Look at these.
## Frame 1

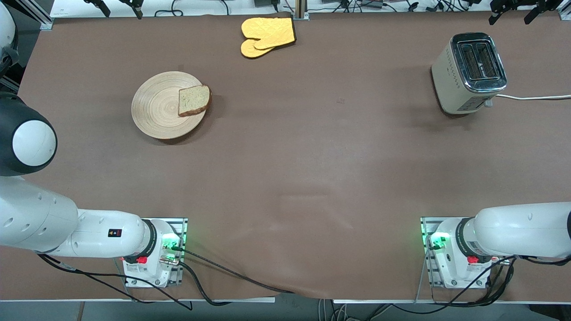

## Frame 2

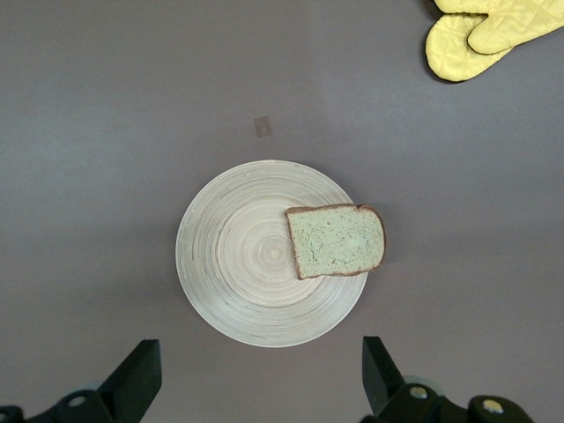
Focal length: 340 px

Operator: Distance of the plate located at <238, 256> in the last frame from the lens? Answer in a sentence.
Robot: The depth of the plate located at <238, 256> in the last frame is 56.5 cm.
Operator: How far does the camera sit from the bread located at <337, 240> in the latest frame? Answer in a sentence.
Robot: Measured from the camera, the bread located at <337, 240> in the latest frame is 51.9 cm away.
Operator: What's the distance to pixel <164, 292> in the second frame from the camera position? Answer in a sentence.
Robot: From the lens, pixel <164, 292> in the second frame is about 58.8 cm away.
